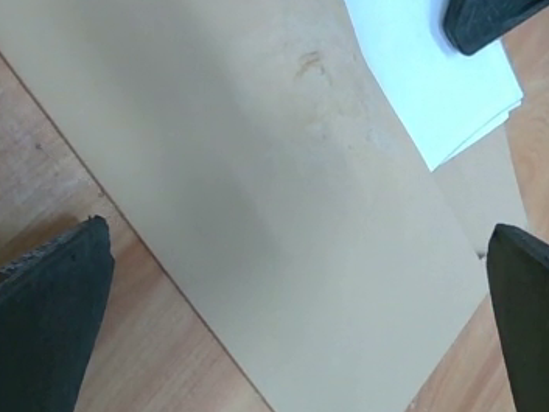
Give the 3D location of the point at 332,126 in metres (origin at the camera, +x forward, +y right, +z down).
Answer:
(0.201, 0.017, -0.024)

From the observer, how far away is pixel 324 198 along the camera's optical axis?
0.20 metres

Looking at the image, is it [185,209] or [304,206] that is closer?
[185,209]

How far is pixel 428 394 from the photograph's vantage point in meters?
0.24

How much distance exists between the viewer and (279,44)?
0.19 meters

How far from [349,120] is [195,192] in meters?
0.06

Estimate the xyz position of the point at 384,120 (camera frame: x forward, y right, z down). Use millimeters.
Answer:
(216, 36, -28)

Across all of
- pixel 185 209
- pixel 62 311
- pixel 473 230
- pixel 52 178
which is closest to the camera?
pixel 62 311

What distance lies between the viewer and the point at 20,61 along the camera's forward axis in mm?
142

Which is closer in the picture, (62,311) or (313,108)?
(62,311)

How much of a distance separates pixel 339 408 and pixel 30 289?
12.8 centimetres

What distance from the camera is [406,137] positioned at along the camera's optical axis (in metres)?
0.22

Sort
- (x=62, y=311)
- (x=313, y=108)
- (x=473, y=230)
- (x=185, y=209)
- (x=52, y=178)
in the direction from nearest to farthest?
(x=62, y=311) < (x=52, y=178) < (x=185, y=209) < (x=313, y=108) < (x=473, y=230)

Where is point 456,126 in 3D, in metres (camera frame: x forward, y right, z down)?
(0.225, 0.062, -0.027)

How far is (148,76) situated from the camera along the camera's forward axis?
0.530 ft

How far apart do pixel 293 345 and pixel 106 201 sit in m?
0.07

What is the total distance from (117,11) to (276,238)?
74 millimetres

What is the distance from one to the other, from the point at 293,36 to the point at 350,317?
3.47 inches

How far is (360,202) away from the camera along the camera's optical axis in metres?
0.21

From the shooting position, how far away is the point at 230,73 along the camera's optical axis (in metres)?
0.18

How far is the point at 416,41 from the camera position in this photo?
20.3 centimetres

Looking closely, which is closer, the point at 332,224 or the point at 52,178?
the point at 52,178
